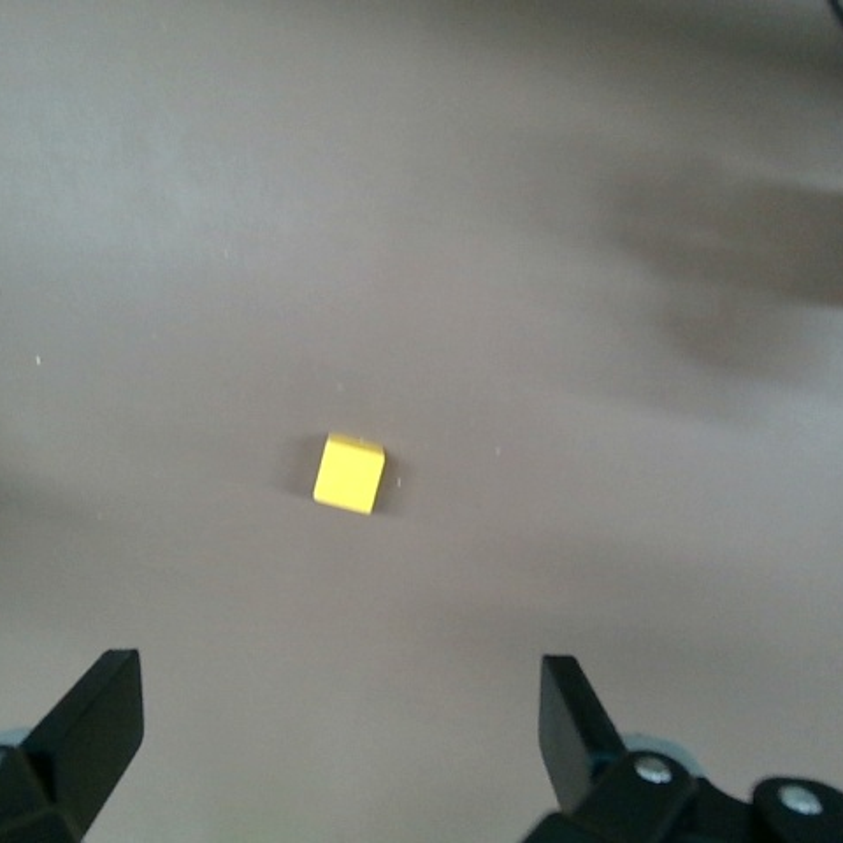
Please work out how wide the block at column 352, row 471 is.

Approx. 0.049 meters.

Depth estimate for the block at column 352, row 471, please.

Approx. 0.559 meters.

